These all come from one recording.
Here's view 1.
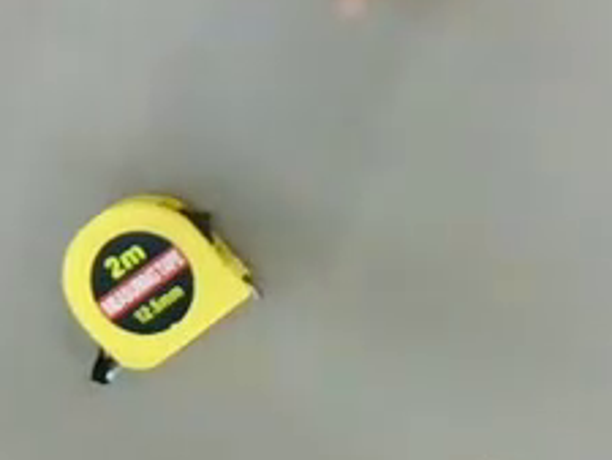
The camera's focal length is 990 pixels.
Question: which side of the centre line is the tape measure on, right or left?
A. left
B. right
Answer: A. left

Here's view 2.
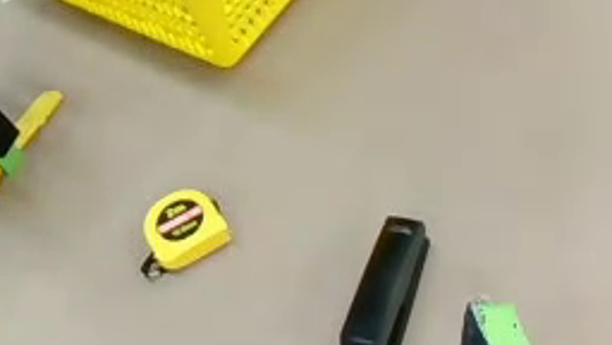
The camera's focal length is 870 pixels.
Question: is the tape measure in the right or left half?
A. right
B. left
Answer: B. left

